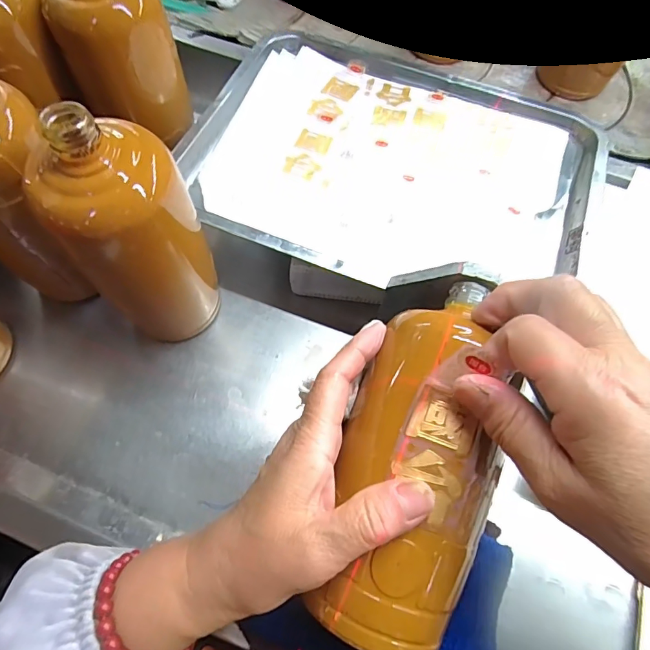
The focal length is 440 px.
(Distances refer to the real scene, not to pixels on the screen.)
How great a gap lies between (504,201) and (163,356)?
32.2 centimetres

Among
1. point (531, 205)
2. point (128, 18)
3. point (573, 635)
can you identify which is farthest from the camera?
point (531, 205)

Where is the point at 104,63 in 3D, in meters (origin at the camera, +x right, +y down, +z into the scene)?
(-0.173, -0.204, 0.342)

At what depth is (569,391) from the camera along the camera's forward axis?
6.25 inches

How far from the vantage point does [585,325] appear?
17.8 cm

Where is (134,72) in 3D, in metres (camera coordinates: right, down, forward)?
(-0.155, -0.206, 0.356)

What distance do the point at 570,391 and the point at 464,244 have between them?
218mm

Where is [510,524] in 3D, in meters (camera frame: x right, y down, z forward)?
(0.134, 0.144, 0.316)

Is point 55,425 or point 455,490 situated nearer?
point 455,490

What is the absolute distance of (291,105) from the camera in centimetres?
41.9

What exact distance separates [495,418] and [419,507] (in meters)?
0.051

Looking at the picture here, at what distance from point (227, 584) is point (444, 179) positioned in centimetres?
34.5

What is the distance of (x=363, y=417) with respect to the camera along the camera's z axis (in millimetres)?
233

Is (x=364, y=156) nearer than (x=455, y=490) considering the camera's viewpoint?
No

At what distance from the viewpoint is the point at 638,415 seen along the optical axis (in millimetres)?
150

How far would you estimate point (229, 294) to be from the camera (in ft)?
1.274

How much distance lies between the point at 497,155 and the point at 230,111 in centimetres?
24.7

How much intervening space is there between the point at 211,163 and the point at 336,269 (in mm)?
148

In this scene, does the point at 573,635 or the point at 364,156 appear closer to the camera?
the point at 573,635

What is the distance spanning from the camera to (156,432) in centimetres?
33.6

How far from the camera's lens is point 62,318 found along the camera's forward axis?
0.383 m

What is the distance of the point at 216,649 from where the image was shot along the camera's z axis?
0.931ft

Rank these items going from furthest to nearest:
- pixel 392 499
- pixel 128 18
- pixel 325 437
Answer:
1. pixel 128 18
2. pixel 325 437
3. pixel 392 499
